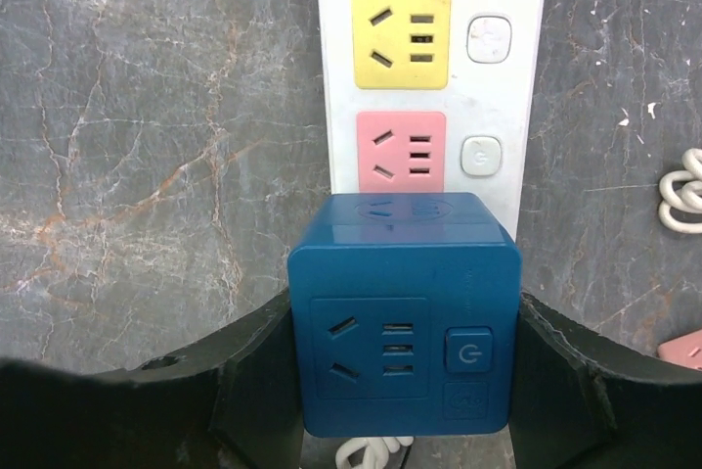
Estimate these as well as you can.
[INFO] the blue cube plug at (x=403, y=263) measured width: 6 centimetres
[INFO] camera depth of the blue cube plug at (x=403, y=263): 10 centimetres
